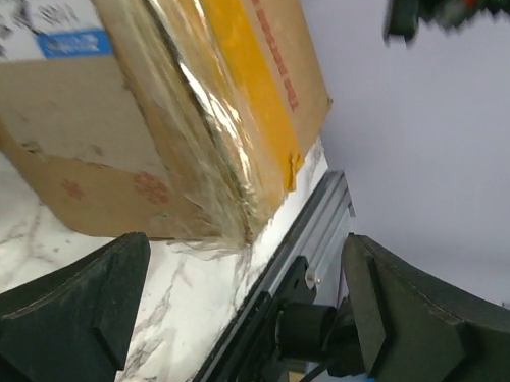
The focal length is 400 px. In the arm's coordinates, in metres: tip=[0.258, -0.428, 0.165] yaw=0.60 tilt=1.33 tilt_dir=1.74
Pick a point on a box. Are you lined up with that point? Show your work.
Box: at (145, 80)
Where the gripper would land if lowered straight down: (22, 254)
Error right in the image ≈ -0.034 m (measured in the arm's xy plane; from this camera angle, the point appears right of the landing spot)
Error up in the image ≈ 0.057 m
Image right, in the arm's axes = (cos(yaw), sin(yaw)) = (cos(0.60), sin(0.60)) = (0.825, 0.565)
Image up, in the arm's axes = (-sin(yaw), cos(yaw)) = (-0.565, 0.825)
Move = error right * image right + error up * image up = -0.034 * (0.825, 0.565) + 0.057 * (-0.565, 0.825) = (-0.060, 0.028) m
Target = tip + move = (0.258, -0.428) + (-0.060, 0.028) = (0.198, -0.400) m
Length of the move = sqrt((-0.060)^2 + 0.028^2) = 0.066 m
Lined up (within 0.02 m)? 0.066 >= 0.02, so no
